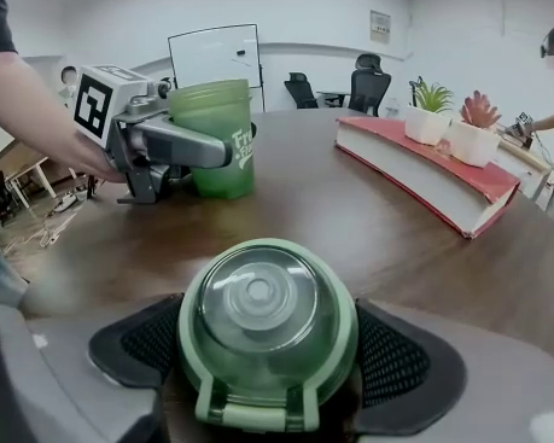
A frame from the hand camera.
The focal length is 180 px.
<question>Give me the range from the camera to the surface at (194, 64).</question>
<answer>Roughly 1.90 metres.</answer>
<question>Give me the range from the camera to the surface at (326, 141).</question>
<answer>Roughly 0.35 metres.</answer>
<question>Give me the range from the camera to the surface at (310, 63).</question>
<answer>Roughly 2.34 metres.</answer>
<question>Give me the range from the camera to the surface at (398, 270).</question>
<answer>Roughly 0.12 metres.</answer>
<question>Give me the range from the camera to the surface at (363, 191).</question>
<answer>Roughly 0.21 metres.</answer>
